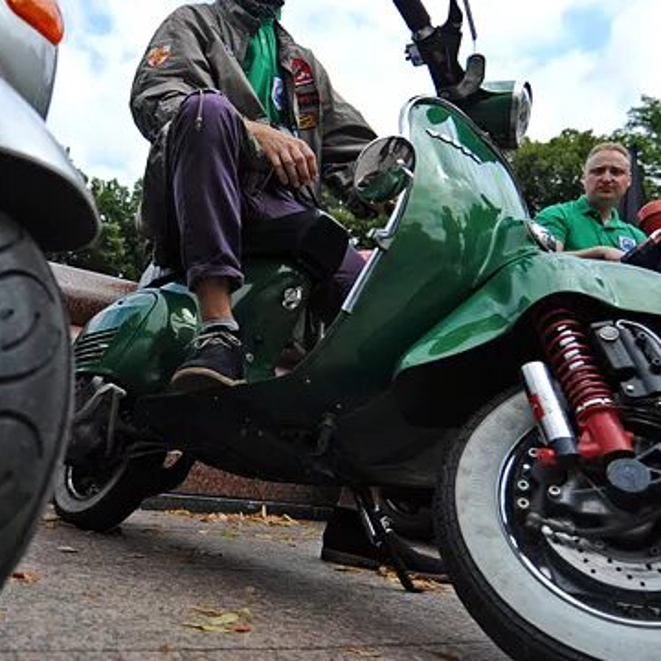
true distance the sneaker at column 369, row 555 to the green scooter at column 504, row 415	1026mm
